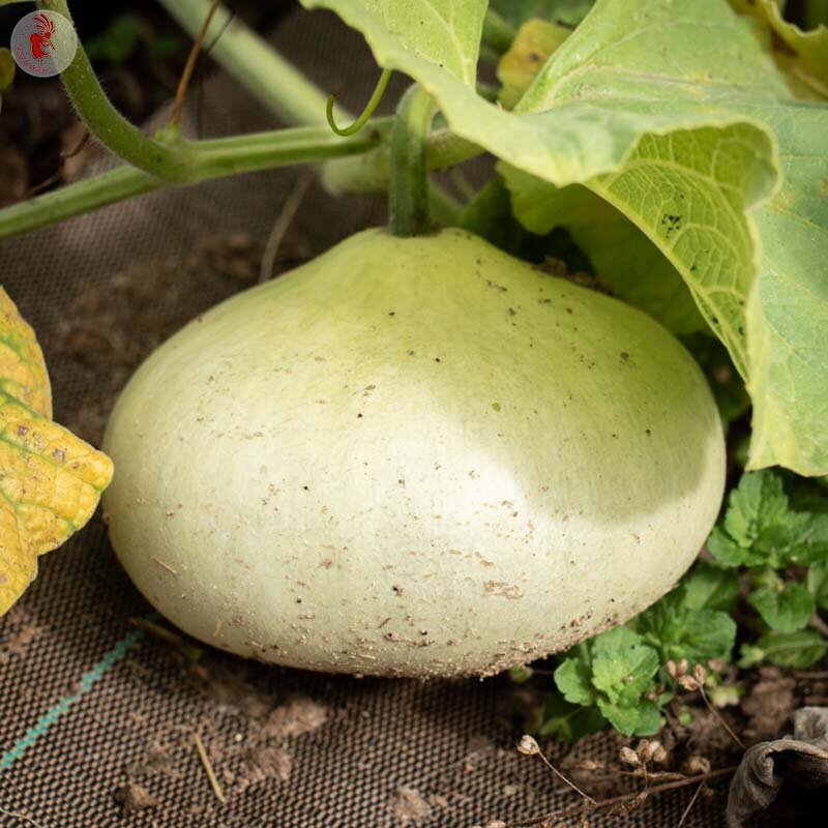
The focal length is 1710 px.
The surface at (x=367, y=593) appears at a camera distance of 496 mm.
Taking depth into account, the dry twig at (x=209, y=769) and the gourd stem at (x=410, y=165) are 203 mm apart.
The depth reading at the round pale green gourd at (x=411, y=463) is 491 mm.
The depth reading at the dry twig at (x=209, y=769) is 540 mm.
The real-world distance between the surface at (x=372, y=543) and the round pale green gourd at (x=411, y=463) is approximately 26 mm.
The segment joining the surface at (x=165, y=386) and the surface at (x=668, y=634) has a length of 180 mm.
